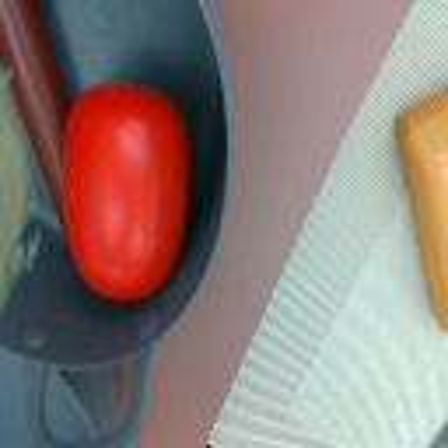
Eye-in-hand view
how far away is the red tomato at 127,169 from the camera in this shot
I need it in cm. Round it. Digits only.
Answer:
15
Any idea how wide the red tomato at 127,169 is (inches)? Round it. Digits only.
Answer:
2
